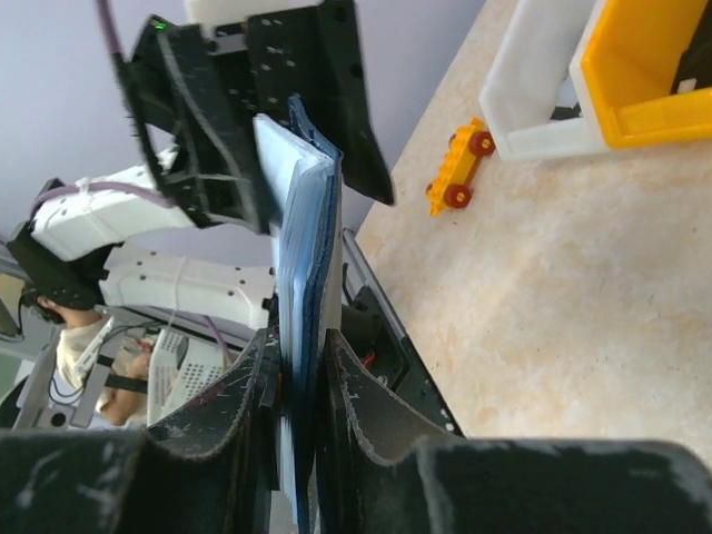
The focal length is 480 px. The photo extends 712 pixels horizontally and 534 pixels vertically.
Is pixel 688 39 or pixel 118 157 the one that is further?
pixel 118 157

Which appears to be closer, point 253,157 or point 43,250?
point 253,157

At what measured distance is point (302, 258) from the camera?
0.115 m

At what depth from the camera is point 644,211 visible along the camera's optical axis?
1.154 feet

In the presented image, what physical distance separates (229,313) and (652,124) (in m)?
0.429

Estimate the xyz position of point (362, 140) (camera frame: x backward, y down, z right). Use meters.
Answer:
(-0.232, -0.061, 0.002)

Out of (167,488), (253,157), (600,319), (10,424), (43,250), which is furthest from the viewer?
(10,424)

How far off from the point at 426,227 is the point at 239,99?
0.393 metres

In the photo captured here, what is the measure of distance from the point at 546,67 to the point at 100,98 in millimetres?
615

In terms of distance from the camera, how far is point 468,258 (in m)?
0.514

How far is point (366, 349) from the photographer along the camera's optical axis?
1.950 ft

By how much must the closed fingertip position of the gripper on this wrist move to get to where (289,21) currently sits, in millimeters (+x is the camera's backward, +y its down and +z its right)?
(-106, -152, -19)

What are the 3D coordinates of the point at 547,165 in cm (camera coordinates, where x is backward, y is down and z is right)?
(-46.1, -9.4, 17.6)

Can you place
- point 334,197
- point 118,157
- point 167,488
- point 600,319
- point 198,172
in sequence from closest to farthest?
point 167,488
point 334,197
point 198,172
point 600,319
point 118,157

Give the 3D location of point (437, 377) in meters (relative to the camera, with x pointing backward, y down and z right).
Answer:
(-0.485, 0.110, 0.080)

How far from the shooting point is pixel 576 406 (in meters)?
0.340

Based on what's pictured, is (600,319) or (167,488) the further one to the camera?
(600,319)

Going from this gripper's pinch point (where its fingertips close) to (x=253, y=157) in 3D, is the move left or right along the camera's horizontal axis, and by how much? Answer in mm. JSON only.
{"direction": "left", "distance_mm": 31}

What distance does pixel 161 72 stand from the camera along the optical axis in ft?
1.028

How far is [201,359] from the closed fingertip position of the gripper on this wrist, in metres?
0.876

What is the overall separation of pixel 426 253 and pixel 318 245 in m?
0.489

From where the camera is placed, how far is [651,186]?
1.164 ft

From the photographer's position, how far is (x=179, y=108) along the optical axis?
249 mm

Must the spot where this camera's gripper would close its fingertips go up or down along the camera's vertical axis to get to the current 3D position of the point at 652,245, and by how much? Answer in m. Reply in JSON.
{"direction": "up", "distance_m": 0.036}

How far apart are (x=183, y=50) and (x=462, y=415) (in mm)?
361

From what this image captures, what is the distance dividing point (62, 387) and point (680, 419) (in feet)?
2.853

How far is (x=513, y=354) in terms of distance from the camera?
410 millimetres
